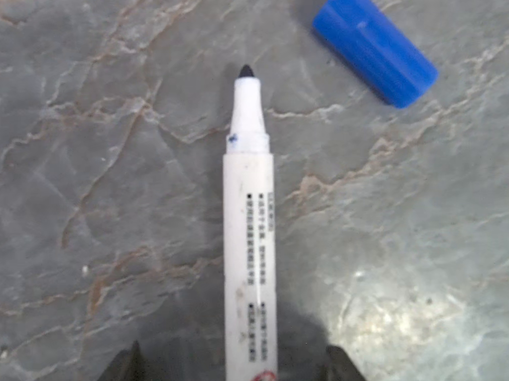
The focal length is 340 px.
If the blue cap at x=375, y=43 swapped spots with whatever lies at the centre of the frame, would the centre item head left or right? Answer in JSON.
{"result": "right"}
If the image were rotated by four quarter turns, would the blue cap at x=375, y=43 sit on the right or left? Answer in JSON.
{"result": "right"}
